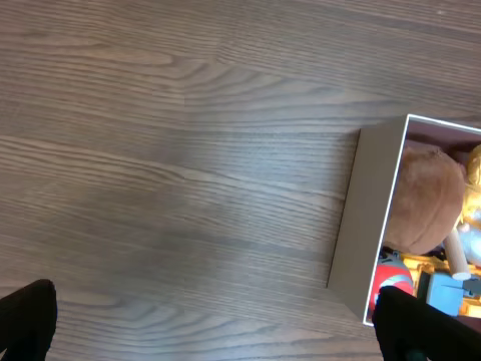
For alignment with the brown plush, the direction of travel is right.
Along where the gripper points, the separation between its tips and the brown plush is 20cm.
